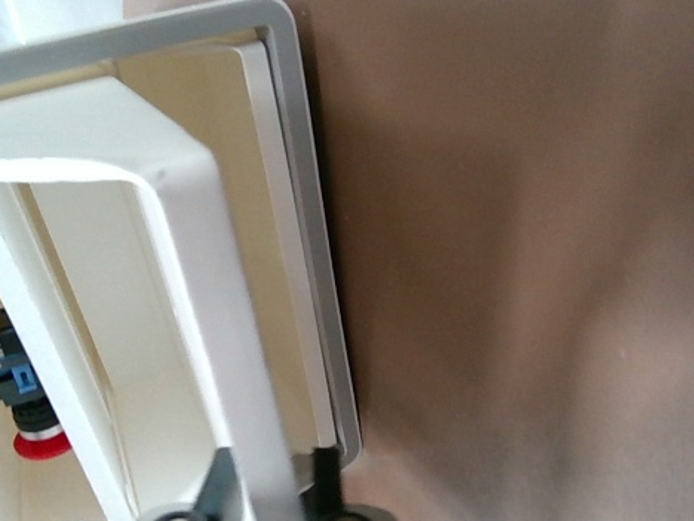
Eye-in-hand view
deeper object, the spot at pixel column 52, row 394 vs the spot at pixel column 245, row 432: the spot at pixel column 52, row 394
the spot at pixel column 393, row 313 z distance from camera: 27.3 cm
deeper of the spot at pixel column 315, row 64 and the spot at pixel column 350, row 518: the spot at pixel column 315, row 64
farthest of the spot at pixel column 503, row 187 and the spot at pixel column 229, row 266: the spot at pixel column 503, row 187
